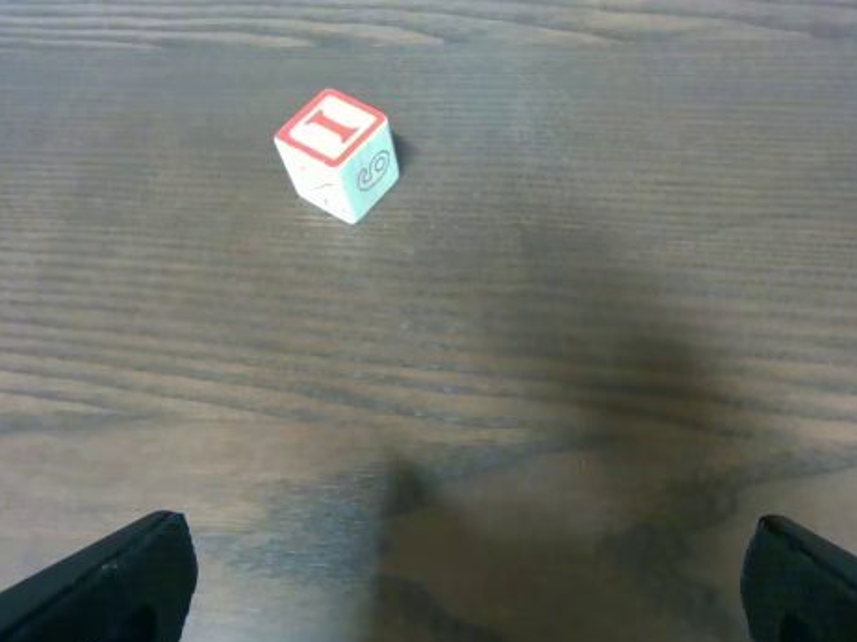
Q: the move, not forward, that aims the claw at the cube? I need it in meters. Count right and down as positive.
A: -0.042, -0.039
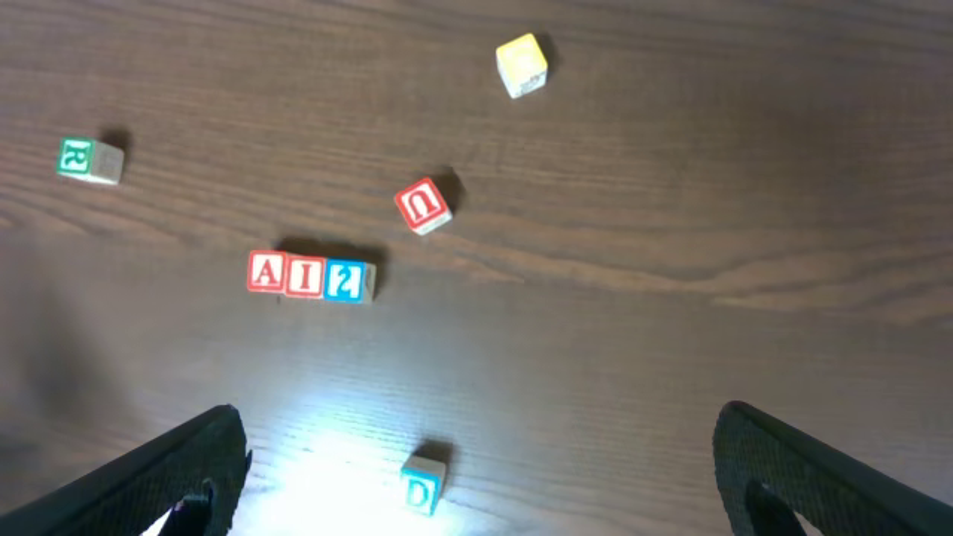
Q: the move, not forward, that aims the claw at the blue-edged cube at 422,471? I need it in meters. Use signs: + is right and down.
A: -0.037, +0.205
